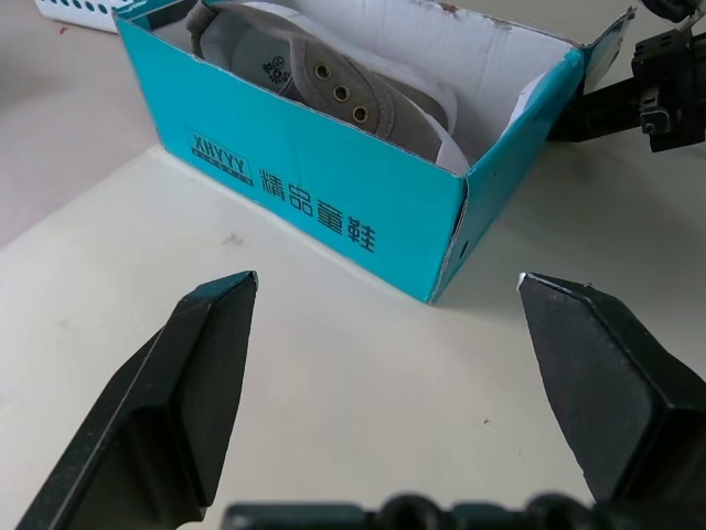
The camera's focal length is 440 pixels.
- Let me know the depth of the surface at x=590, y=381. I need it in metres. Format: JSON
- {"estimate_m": 0.074}
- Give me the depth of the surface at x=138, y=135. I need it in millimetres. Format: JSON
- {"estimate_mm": 303}
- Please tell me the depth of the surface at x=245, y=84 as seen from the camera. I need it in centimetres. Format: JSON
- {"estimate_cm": 19.1}
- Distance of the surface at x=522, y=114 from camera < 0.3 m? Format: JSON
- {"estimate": true}
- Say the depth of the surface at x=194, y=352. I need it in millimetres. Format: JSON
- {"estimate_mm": 67}
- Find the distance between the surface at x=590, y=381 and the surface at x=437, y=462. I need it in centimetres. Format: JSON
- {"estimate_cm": 11.3}
